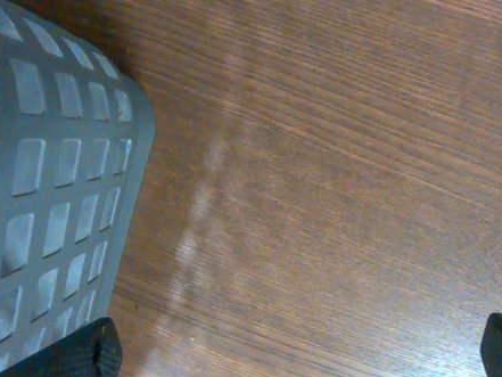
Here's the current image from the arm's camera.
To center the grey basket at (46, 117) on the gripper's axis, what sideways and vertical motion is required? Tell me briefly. Go 106 mm to the left and 38 mm up.
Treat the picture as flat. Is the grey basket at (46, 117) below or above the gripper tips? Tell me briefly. In the picture, the grey basket at (46, 117) is above the gripper tips.
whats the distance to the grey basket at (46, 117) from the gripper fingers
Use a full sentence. From the fingertips, the distance to the grey basket at (46, 117) comes to 140 mm.
